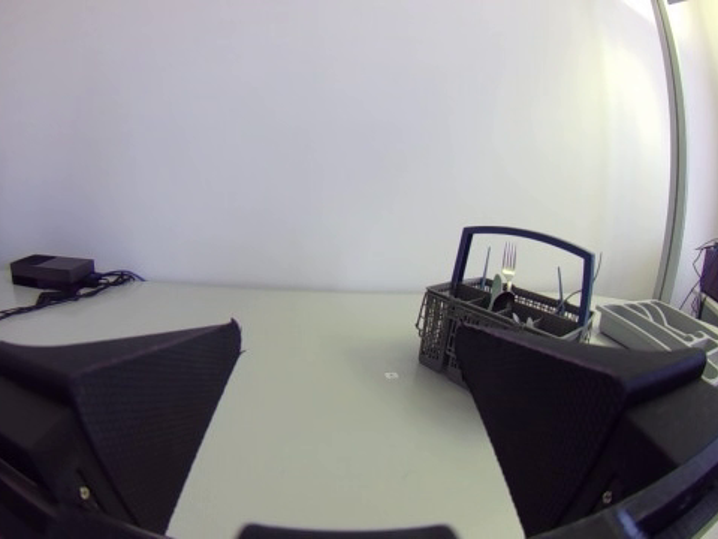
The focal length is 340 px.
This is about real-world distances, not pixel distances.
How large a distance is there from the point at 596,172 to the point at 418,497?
108.1 cm

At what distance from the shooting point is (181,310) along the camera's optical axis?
59.8cm

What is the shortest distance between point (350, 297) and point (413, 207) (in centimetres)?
26.2

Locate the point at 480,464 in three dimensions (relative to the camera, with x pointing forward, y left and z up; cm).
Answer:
(28.8, -12.4, -20.0)

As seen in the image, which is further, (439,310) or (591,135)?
(591,135)

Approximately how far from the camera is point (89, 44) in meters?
0.535

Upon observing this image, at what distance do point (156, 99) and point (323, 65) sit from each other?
1.360 feet

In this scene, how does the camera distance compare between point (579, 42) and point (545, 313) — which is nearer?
point (545, 313)

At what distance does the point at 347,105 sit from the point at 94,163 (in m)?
0.659

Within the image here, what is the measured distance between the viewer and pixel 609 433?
0.041 meters

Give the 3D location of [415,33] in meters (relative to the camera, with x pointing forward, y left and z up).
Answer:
(0.689, -0.146, 0.581)

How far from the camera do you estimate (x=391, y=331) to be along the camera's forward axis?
60.9 centimetres

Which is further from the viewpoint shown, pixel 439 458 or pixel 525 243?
pixel 525 243

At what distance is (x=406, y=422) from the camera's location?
361 mm

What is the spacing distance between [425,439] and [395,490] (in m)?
0.083

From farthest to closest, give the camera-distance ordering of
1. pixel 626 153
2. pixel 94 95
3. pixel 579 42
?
pixel 626 153 > pixel 579 42 > pixel 94 95

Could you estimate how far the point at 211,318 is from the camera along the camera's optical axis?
0.588 metres

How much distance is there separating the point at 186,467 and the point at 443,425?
0.346m

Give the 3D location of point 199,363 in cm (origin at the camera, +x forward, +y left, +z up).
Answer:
(7.6, 3.9, -2.4)

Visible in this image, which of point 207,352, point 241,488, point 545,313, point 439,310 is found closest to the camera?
point 207,352

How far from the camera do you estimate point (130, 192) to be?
0.676m

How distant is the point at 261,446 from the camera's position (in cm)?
30.0

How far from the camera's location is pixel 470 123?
0.773 metres
